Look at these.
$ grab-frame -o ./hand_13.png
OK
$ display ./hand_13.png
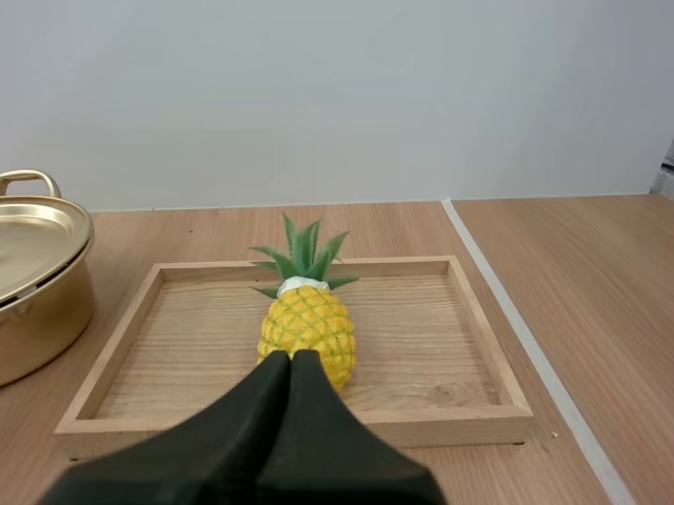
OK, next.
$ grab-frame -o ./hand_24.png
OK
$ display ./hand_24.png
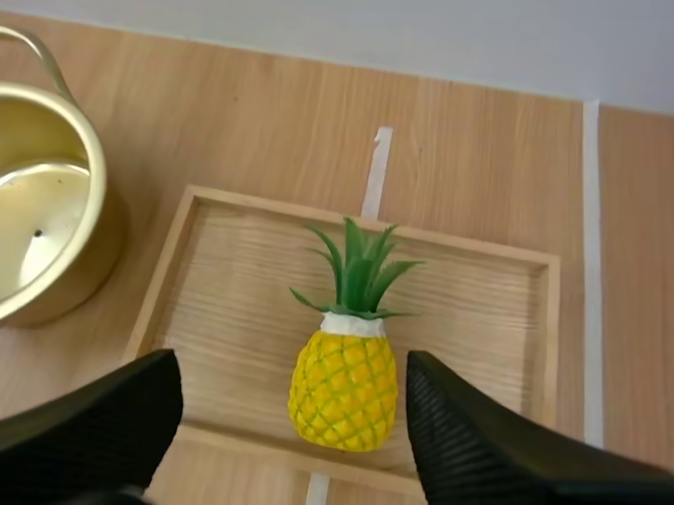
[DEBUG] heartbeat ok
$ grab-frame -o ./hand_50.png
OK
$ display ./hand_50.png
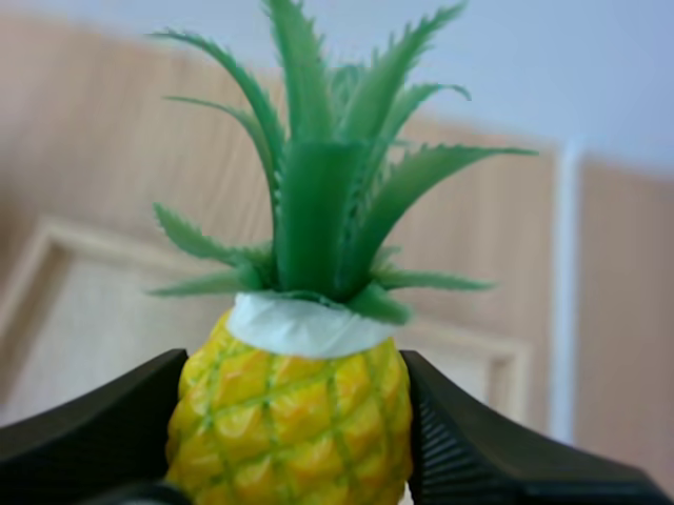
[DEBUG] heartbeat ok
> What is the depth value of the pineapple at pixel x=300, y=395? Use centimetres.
approx. 8.4 cm
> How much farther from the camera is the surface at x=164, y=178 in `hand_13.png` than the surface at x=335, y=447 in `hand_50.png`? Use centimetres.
38.1 cm
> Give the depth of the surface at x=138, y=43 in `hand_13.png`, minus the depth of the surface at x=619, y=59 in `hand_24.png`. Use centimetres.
9.2 cm
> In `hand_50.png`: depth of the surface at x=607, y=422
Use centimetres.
approx. 22.9 cm
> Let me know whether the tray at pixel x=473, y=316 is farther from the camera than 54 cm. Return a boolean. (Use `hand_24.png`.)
false
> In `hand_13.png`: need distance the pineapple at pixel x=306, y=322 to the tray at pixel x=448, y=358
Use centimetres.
approx. 10.9 cm
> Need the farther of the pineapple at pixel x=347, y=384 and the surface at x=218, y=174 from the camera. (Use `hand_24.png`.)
the surface at x=218, y=174
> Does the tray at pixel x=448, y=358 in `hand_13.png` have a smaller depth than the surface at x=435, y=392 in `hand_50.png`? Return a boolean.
false
